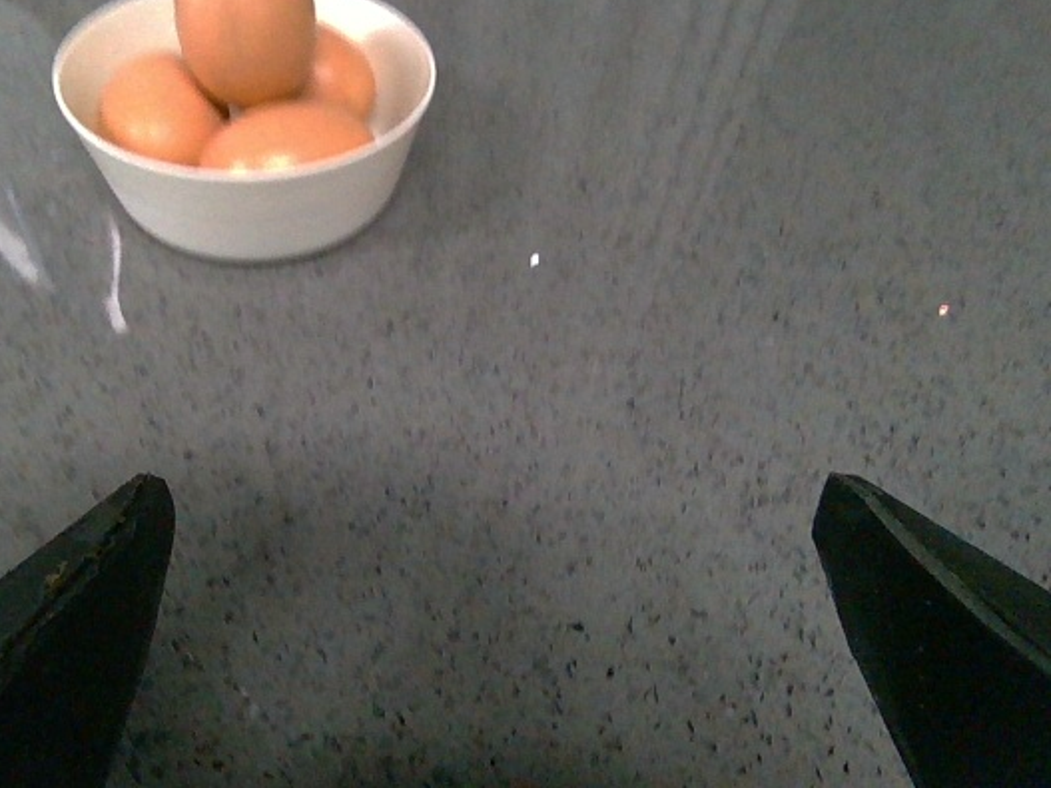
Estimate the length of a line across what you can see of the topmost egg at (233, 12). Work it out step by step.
Real size ≈ 4.1 cm
Opposite edges: (176, 12), (314, 12)
Size in pixels = 314 − 176 = 138 px
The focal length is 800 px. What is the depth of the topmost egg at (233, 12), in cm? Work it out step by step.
Distance = focal length × real size / size in pixels = 800 × 4.1 / 138 = 23.8 cm
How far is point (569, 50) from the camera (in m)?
0.366
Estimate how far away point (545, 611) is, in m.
0.187
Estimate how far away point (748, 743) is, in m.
0.170
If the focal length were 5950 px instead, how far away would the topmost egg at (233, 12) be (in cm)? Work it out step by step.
Distance = focal length × real size / size in pixels = 5950 × 4.1 / 138 = 176.8 cm
